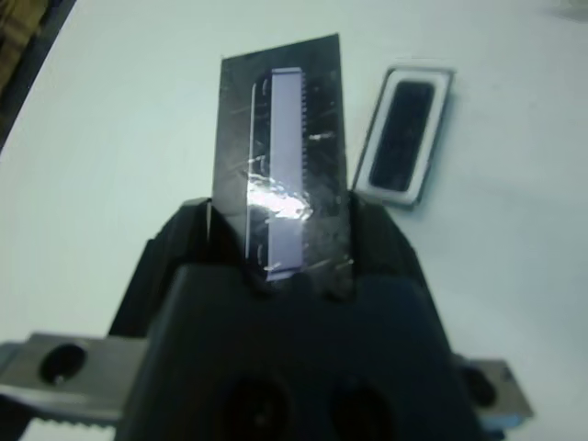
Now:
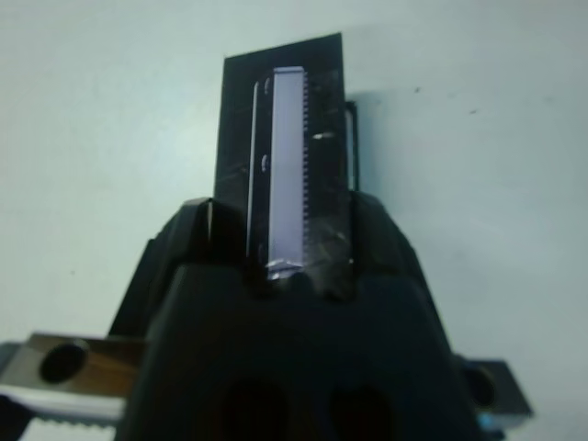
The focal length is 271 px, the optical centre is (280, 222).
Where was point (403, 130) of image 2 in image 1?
[484, 112]
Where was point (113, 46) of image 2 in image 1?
[287, 20]
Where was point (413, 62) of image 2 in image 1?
[501, 71]
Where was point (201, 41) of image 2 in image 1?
[351, 30]
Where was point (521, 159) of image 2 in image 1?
[569, 149]
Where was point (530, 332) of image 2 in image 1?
[558, 285]
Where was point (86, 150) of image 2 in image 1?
hidden
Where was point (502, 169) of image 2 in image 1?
[554, 153]
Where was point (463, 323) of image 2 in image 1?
[500, 265]
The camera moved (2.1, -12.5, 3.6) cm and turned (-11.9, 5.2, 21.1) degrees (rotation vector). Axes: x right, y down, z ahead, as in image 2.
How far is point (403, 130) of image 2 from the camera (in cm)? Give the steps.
Match in image 1: (484, 112)
Lens distortion: small
Corrected for the turn = (484, 112) rotated by (11.9, -5.2, -21.1) degrees = (407, -22)
Disparity in y = -22 - 130 = -152 px
Pixels from centre = -22 - 222 = -244 px
Depth = (focal length * move down - pixels from centre * move ahead) / disparity = (271 * (-12.5) - (-244) * 3.6) / (-152) = (-3387.5 - (-878.4)) / (-152) = -2509.1 / (-152) = 16.5 cm
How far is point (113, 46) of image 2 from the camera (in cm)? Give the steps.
Match in image 1: (287, 20)
Lens distortion: small
Corrected for the turn = (287, 20) rotated by (11.9, -5.2, -21.1) degrees = (160, -69)
Disparity in y = -69 - 46 = -115 px
Pixels from centre = -69 - 222 = -291 px
Depth = (focal length * move down - pixels from centre * move ahead) / disparity = (271 * (-12.5) - (-291) * 3.6) / (-115) = (-3387.5 - (-1047.6)) / (-115) = -2339.9 / (-115) = 20.3 cm
